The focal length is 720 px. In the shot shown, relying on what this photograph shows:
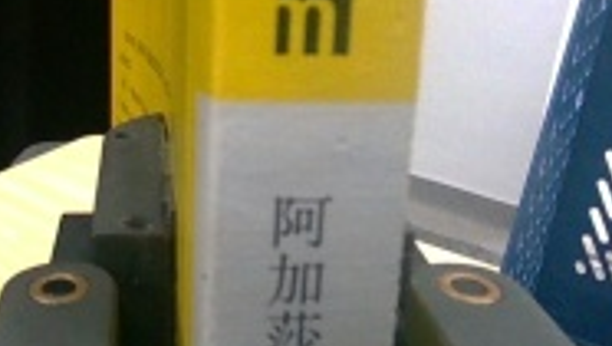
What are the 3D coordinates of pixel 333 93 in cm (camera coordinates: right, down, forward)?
(0.2, -0.6, 5.8)

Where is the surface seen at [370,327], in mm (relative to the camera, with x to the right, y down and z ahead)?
(5, 13, 66)

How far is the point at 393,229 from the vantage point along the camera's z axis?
2.49 inches

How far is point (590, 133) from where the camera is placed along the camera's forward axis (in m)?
0.461

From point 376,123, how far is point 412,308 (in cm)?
2.5

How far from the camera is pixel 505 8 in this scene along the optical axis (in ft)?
5.993

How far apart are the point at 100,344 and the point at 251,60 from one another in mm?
28

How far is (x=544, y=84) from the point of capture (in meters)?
1.850

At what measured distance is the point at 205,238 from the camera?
60 millimetres

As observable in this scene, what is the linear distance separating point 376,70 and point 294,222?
0.014 meters

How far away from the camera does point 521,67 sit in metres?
1.856

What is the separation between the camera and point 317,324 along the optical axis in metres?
0.064

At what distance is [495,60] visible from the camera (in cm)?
187.8

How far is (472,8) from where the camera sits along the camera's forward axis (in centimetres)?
185.8

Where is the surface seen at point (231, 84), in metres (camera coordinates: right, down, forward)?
(-0.006, -0.007, 0.056)
